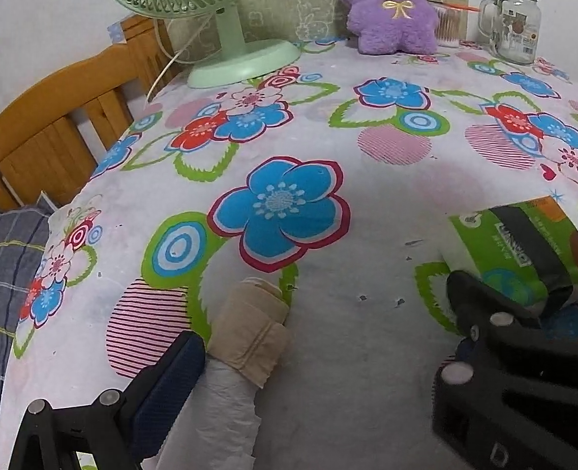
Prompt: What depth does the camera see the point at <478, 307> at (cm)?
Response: 8.6 cm or so.

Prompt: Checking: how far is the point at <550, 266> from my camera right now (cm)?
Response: It's 9.1 cm away.

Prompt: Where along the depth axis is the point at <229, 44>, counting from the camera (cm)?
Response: 37.2 cm from the camera.

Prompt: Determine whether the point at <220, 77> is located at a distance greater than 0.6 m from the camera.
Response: No

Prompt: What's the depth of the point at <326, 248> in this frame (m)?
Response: Depth: 0.152 m.

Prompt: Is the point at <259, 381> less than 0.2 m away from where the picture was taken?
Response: Yes

